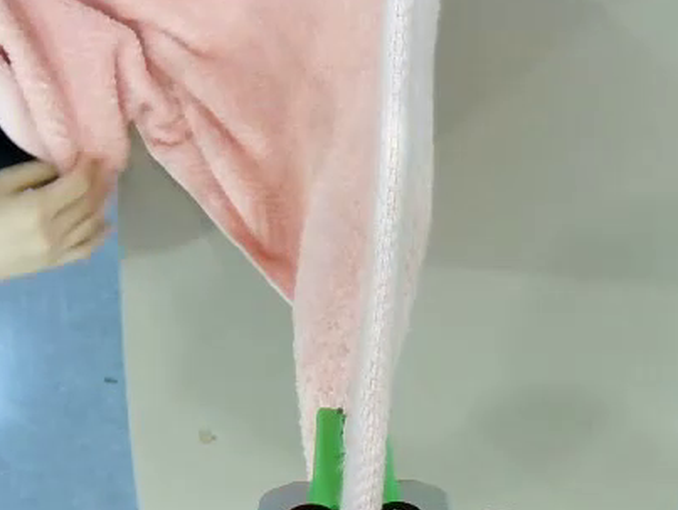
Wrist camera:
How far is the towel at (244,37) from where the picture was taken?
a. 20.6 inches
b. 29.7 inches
a
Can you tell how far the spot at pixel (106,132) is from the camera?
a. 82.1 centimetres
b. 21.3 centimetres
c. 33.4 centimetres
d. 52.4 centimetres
d
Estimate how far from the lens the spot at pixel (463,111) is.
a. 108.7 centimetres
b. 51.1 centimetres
b
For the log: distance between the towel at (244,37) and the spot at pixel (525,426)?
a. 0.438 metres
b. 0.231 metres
a
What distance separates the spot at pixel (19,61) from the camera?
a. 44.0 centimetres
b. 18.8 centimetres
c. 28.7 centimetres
a
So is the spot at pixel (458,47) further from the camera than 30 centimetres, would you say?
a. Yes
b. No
a
